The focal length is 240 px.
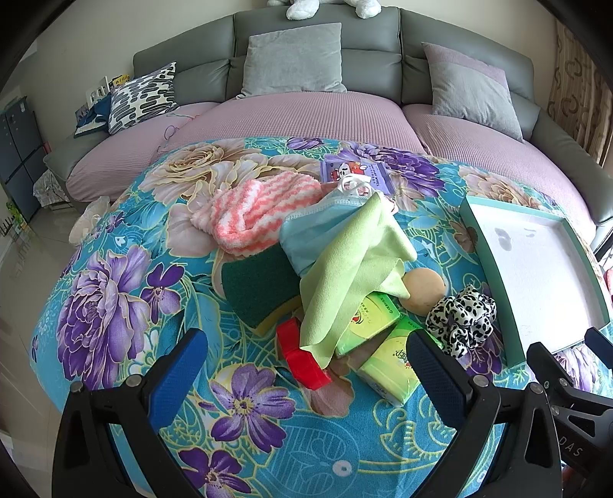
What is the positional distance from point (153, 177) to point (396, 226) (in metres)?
0.448

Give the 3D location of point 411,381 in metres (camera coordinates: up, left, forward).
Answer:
(-0.090, -0.081, 0.151)

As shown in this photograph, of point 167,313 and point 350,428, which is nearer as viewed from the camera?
point 350,428

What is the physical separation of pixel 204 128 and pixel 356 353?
0.674 m

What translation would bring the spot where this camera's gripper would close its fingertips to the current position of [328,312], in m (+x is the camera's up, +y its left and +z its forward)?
(0.006, -0.014, 0.010)

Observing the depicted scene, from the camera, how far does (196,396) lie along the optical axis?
166 millimetres

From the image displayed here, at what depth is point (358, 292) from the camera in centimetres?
18.7

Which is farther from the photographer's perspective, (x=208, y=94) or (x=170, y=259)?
(x=208, y=94)

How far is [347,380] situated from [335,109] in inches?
25.18

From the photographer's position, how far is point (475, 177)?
0.343 meters

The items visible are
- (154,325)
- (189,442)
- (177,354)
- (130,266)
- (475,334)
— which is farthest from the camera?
(130,266)

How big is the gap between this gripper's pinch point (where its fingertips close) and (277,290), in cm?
7.1

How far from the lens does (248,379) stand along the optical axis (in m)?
0.178

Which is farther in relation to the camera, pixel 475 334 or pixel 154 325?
pixel 154 325

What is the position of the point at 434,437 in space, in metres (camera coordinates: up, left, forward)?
(-0.145, -0.108, 0.134)

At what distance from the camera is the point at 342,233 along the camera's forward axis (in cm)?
15.2

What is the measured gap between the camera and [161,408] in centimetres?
5.9

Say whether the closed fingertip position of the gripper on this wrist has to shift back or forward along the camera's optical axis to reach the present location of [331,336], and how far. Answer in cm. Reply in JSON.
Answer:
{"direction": "forward", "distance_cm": 4.7}

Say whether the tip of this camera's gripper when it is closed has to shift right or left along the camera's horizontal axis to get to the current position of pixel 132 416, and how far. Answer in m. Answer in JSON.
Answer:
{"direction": "left", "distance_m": 0.051}

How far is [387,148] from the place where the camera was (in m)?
0.406

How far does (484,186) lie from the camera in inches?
12.90

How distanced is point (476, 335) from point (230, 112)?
0.795 m

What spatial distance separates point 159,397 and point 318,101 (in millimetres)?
756

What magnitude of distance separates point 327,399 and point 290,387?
0.105 ft

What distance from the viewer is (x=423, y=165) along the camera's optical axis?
0.362 metres

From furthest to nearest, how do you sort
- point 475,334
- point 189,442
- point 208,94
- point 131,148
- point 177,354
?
point 208,94 > point 131,148 > point 475,334 > point 189,442 > point 177,354

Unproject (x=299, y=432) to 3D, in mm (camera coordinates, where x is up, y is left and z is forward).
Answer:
(-133, 5, 151)
